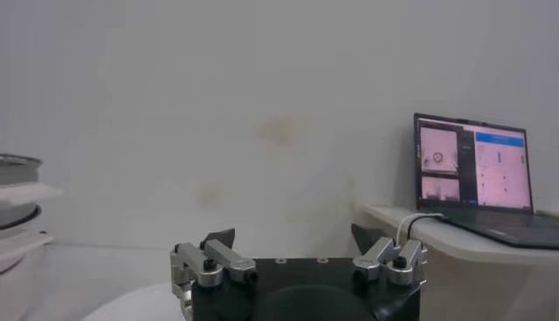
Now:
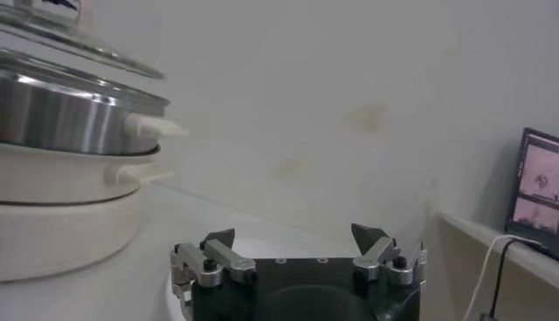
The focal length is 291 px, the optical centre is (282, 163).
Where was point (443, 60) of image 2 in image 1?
[331, 67]
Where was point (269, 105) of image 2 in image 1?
[176, 140]
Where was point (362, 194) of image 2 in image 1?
[288, 205]
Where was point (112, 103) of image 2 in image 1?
out of view
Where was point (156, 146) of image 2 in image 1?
[35, 209]
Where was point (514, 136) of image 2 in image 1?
[407, 123]
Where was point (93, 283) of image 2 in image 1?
out of view
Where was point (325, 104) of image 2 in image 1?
[231, 128]
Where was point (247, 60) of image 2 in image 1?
[144, 100]
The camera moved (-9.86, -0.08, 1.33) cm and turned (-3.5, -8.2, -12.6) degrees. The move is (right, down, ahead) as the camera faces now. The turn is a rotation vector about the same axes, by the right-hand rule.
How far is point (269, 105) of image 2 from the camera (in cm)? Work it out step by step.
In image 1: (176, 140)
Lens distortion: small
Corrected for the turn = (176, 140) rotated by (3.5, 8.2, 12.6) degrees = (229, 106)
Shift in x = 229 - 269 = -40 px
Pixels from centre = 229 - 282 = -53 px
Depth = (focal length × move right - pixels from centre × move ahead) / shift = (291 × (-9.86) - (-53) × 1.33) / (-40) = (-2869.26 - (-70.49)) / (-40) = -2798.77 / (-40) = 70.0 cm
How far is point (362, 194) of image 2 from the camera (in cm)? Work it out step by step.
In image 1: (288, 205)
Lens distortion: small
Corrected for the turn = (288, 205) rotated by (3.5, 8.2, 12.6) degrees = (322, 192)
Shift in x = 322 - 362 = -40 px
Pixels from centre = 322 - 282 = 40 px
Depth = (focal length × move right - pixels from centre × move ahead) / shift = (291 × (-9.86) - 40 × 1.33) / (-40) = (-2869.26 - 53.2) / (-40) = -2922.46 / (-40) = 73.1 cm
